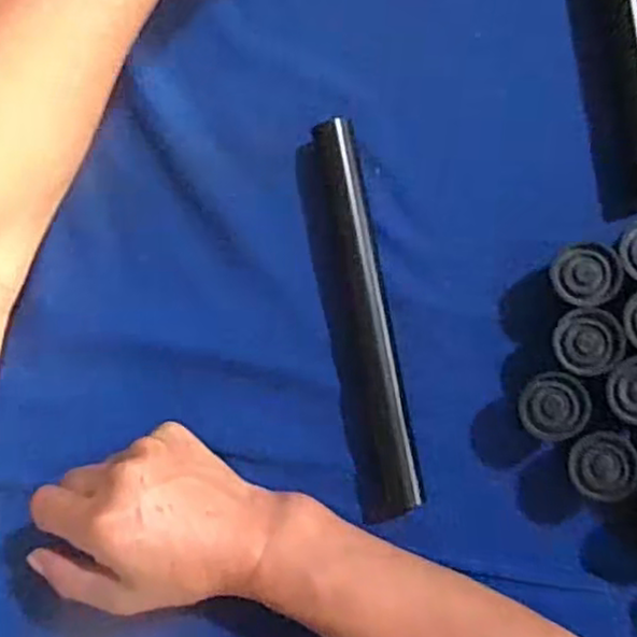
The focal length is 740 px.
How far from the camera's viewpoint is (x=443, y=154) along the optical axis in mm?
439

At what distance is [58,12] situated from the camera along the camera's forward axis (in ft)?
1.023

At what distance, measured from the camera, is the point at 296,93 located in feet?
1.457

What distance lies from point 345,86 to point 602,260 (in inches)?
7.07

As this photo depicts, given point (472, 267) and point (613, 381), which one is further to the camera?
point (472, 267)

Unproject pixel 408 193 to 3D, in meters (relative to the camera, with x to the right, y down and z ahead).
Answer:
(0.053, -0.074, 0.438)

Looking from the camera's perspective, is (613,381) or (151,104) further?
(151,104)

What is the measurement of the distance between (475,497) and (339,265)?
15.2cm

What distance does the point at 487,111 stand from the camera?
43.5cm

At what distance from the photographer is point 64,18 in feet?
1.029

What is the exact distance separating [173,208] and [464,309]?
0.608ft

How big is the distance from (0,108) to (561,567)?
1.187ft

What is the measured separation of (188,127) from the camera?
1.465 feet

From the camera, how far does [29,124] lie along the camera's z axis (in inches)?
12.16

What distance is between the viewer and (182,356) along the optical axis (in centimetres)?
45.8

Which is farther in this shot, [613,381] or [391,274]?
[391,274]

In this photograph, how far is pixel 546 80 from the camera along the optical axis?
42.9cm

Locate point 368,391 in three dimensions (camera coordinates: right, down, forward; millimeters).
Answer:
(28, 42, 424)

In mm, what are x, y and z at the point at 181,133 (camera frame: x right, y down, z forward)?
(-83, -112, 447)

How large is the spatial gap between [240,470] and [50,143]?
8.92 inches

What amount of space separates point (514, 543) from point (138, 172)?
310 millimetres
